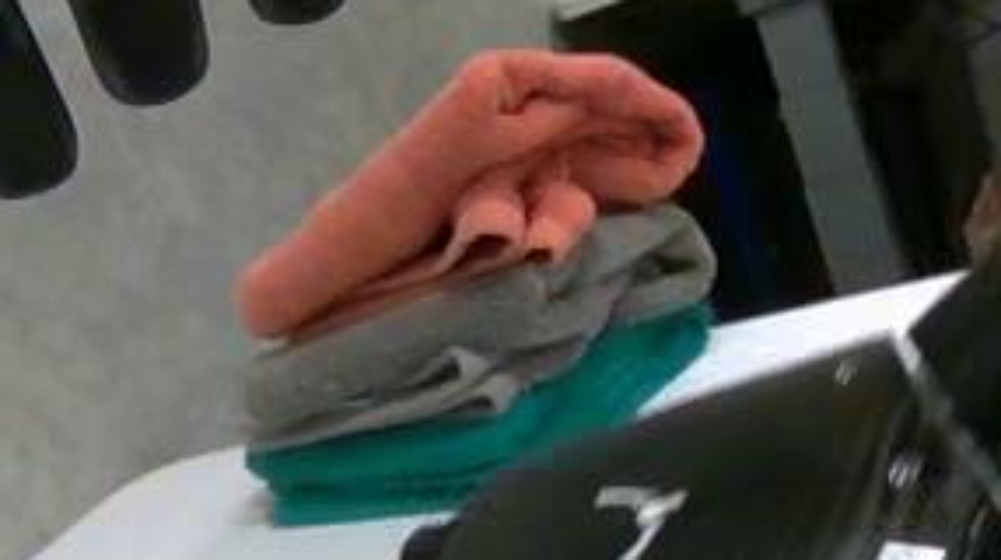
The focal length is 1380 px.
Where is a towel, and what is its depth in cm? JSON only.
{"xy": [463, 348], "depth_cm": 62.0}
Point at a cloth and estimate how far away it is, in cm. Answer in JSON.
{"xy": [540, 138], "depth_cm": 61.6}
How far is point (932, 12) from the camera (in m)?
1.950
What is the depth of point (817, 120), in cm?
174.1
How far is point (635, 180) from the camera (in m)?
0.649
